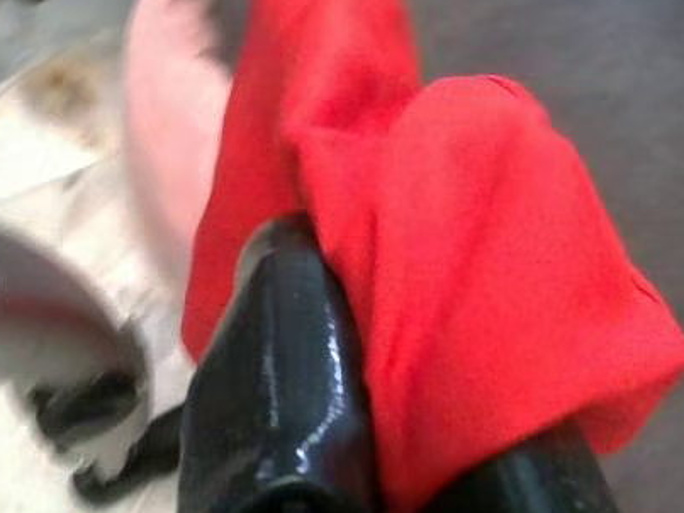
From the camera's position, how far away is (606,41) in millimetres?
460

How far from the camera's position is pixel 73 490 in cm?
73.2

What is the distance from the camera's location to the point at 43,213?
3.216 ft

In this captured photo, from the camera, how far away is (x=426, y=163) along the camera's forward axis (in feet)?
0.207

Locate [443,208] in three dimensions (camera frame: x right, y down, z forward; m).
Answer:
(0.009, -0.004, 0.061)

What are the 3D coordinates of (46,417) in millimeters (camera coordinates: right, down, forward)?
(-200, 109, 446)

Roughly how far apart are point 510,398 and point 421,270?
0.041ft

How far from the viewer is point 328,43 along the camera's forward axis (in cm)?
10.3

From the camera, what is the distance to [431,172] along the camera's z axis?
63mm

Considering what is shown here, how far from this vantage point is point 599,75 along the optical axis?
1.469 ft

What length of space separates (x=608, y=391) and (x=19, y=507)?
865 mm

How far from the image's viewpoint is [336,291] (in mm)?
61

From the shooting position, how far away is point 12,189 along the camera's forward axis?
1008 millimetres

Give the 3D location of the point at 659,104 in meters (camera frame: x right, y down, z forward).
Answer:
(0.187, -0.090, 0.432)
